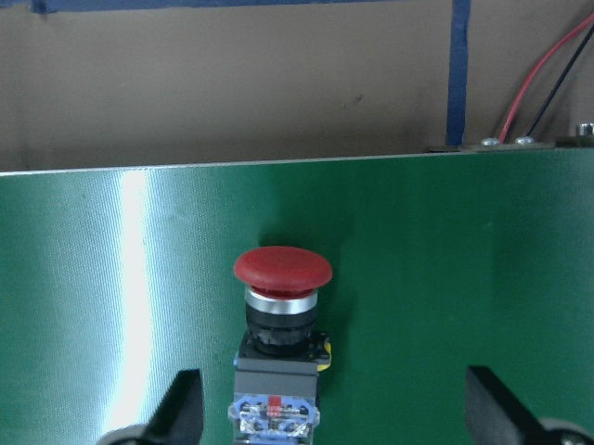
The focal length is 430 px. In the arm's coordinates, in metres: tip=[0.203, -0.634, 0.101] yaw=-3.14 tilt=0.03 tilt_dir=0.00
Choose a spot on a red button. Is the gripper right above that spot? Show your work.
Red button: at (281, 271)
Going straight down, the gripper lands at: (328, 356)
Error right in the picture ≈ -0.018 m
Error up in the picture ≈ 0.037 m
Picture right, in the arm's axes = (cos(yaw), sin(yaw)) = (cos(-3.14), sin(-3.14)) = (-1.000, -0.002)
Picture up, in the arm's axes = (-sin(yaw), cos(yaw)) = (0.002, -1.000)
Move = error right × picture right + error up × picture up = -0.018 × (-1.000, -0.002) + 0.037 × (0.002, -1.000) = (0.018, -0.037) m
Goal = tip + move = (0.203, -0.634) + (0.018, -0.037) = (0.221, -0.671) m
Length of the move = √(0.018² + (-0.037)²) = 0.041 m
Lined up (within 0.02 m)? 0.041 ≥ 0.02, so no
